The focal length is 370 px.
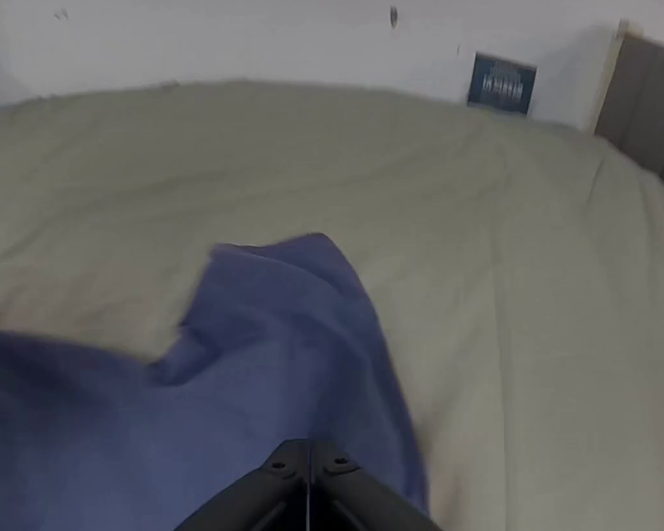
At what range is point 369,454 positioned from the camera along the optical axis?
7.64 inches

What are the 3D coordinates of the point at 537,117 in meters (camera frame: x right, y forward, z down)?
(0.585, 0.891, -0.423)

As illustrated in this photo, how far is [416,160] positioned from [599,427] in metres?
0.393

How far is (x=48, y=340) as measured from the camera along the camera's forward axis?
8.97 inches

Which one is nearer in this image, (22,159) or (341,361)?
(341,361)

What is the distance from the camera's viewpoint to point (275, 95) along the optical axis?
2.408 ft

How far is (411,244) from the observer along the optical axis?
13.64 inches

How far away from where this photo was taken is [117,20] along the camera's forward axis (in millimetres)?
786

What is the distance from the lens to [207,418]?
0.659 ft

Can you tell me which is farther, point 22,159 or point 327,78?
point 327,78

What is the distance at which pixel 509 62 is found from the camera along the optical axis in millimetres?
810

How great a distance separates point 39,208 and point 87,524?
1.279 ft

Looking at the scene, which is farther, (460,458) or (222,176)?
(222,176)

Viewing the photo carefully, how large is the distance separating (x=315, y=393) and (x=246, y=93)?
727 millimetres

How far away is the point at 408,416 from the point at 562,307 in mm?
191

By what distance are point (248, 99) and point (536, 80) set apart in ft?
2.474

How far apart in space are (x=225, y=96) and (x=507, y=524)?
2.725 ft

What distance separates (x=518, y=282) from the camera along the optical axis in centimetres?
31.8

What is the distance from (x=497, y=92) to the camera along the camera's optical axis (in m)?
0.868

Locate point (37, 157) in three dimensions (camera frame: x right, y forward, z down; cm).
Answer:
(-50.5, 48.3, -19.8)

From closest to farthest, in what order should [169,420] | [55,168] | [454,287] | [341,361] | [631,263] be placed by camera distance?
[169,420]
[341,361]
[454,287]
[631,263]
[55,168]

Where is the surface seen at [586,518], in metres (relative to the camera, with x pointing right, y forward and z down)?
(0.172, 0.165, 0.161)

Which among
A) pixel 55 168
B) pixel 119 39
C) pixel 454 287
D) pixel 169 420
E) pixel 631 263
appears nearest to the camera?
pixel 169 420
